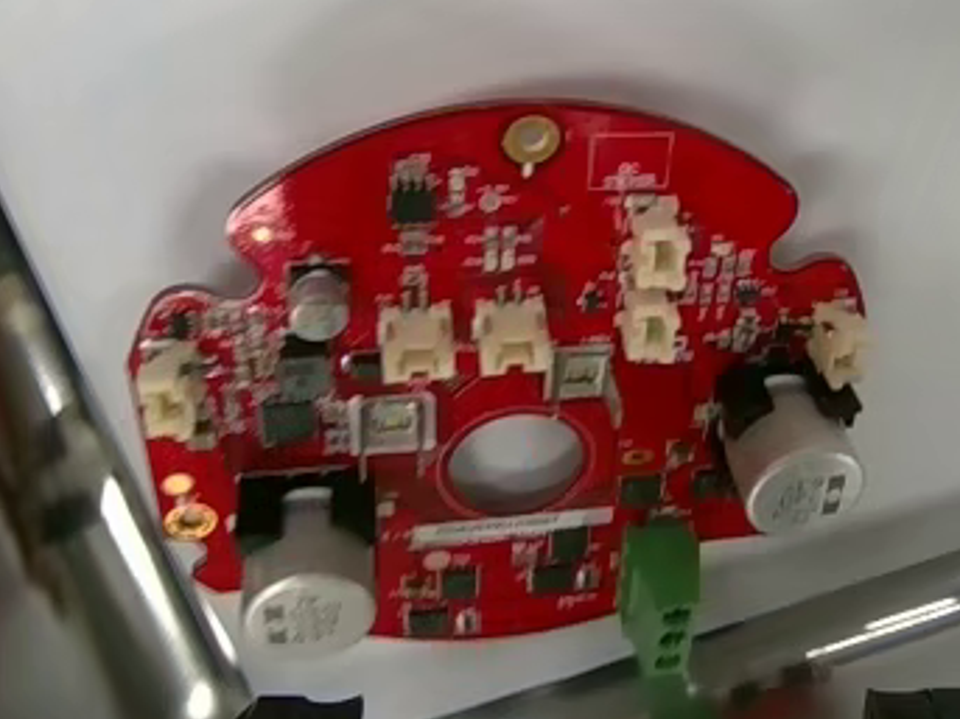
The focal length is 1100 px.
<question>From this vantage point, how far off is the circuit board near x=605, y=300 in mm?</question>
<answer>~134 mm</answer>
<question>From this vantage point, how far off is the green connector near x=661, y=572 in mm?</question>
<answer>~154 mm</answer>
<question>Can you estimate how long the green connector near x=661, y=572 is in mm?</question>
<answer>~24 mm</answer>
